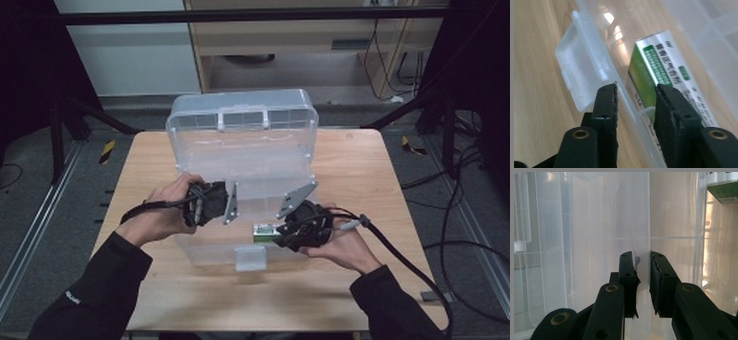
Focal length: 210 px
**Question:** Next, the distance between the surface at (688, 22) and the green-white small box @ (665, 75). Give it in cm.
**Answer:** 15.9

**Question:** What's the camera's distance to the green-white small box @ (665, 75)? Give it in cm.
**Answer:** 15.4

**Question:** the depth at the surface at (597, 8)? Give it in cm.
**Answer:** 28.3

